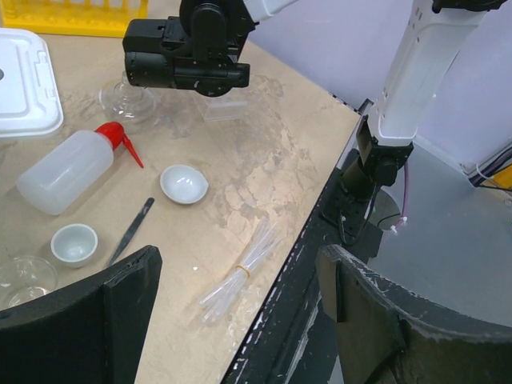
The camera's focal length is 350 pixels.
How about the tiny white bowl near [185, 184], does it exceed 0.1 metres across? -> No.
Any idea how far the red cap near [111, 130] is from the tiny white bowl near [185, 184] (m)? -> 0.121 metres.
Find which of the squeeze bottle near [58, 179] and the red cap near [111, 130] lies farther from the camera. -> The red cap.
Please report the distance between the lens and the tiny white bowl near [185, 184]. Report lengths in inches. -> 19.2 inches.
